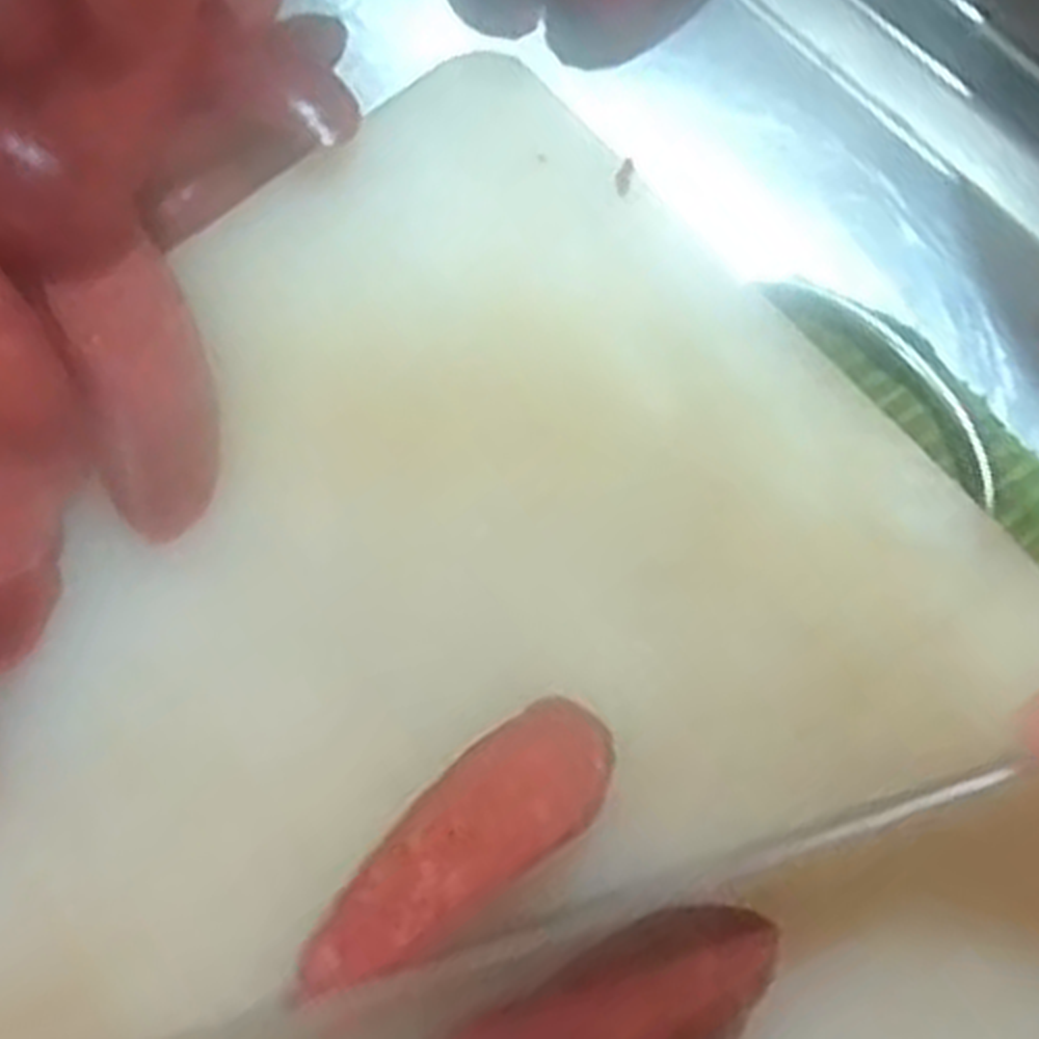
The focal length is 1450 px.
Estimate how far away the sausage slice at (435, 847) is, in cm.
32.1
